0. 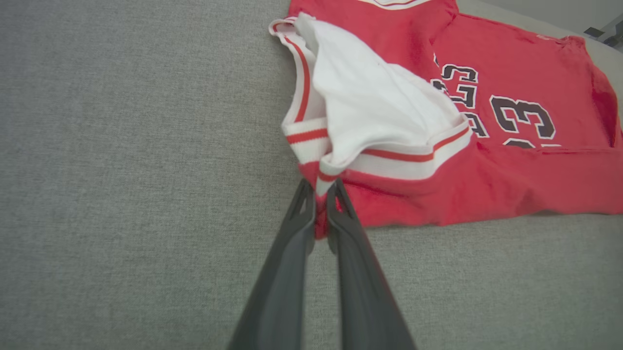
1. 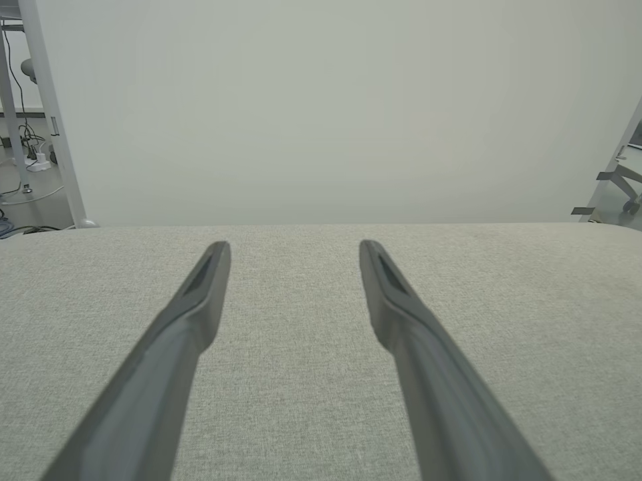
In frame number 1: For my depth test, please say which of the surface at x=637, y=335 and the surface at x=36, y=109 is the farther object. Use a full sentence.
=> Between the surface at x=637, y=335 and the surface at x=36, y=109, the greater distance from the camera belongs to the surface at x=36, y=109.
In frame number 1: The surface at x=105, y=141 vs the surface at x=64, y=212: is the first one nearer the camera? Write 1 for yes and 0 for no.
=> 1
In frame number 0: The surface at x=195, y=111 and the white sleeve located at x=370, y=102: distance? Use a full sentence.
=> A straight line from the surface at x=195, y=111 to the white sleeve located at x=370, y=102 would be 126 mm long.
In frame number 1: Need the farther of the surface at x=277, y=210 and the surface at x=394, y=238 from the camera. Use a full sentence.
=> For the surface at x=277, y=210 versus the surface at x=394, y=238, the deeper object is the surface at x=277, y=210.
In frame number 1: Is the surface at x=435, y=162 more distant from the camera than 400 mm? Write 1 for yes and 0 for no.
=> 1
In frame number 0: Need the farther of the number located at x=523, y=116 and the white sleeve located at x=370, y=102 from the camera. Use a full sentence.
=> Comparing the number located at x=523, y=116 with the white sleeve located at x=370, y=102, the object at greater depth is the number.
